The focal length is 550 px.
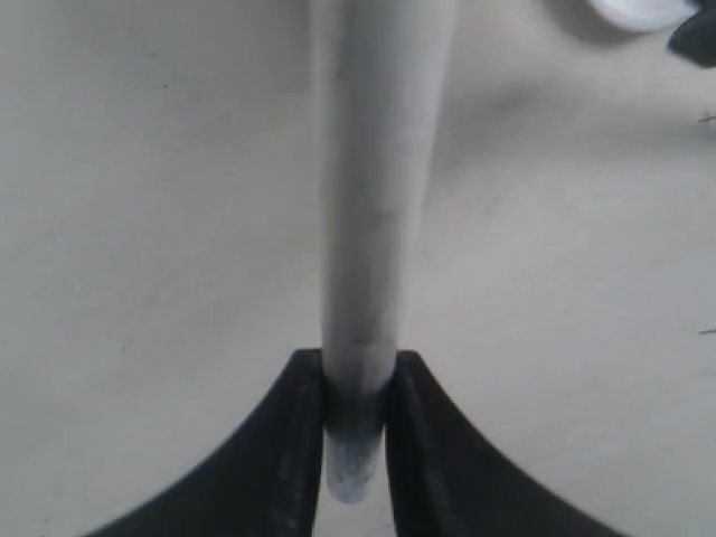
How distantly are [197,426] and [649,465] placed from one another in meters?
0.239

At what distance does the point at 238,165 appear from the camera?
288 mm

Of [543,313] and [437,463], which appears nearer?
[437,463]

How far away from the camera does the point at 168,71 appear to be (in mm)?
285

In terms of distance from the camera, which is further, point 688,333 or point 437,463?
point 688,333

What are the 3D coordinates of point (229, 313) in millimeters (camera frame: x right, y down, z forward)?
(-68, 37, 295)

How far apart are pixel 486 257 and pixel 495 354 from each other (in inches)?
2.00

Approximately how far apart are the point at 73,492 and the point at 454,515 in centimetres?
31.7

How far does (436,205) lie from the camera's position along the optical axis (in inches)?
11.15

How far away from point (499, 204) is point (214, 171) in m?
0.149

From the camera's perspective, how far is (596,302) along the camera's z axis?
282mm

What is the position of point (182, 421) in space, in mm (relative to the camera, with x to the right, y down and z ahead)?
(-94, 96, 301)

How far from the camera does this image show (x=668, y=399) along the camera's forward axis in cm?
28.4

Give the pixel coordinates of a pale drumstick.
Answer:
(374, 201)

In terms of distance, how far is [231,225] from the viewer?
0.954ft

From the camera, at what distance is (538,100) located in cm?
27.5

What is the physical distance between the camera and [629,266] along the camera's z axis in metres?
0.280

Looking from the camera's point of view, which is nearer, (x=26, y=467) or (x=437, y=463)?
(x=437, y=463)
